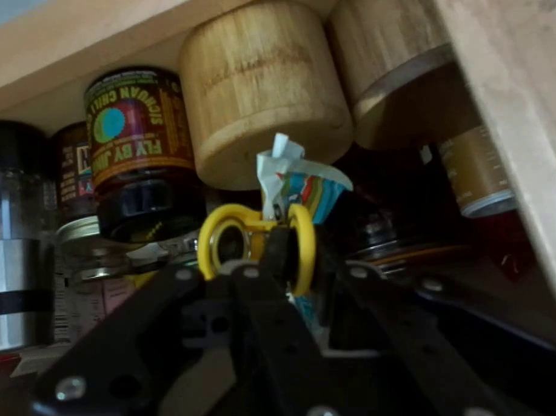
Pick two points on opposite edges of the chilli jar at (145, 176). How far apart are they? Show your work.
Physical span: about 10.5 cm
Edge pixels: (129, 67), (156, 241)
Span in pixels = sqrt((156 - 129)^2 + (241 - 67)^2) = 176 px
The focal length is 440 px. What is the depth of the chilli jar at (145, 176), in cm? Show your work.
Distance = focal length * physical span / span in pixels = 440 * 10.5 / 176 = 26.2 cm
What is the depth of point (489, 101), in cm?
13.3
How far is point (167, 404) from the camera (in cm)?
9.7
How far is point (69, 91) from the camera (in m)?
0.269
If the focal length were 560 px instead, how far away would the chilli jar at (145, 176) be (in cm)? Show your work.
Distance = focal length * physical span / span in pixels = 560 * 10.5 / 176 = 33.4 cm
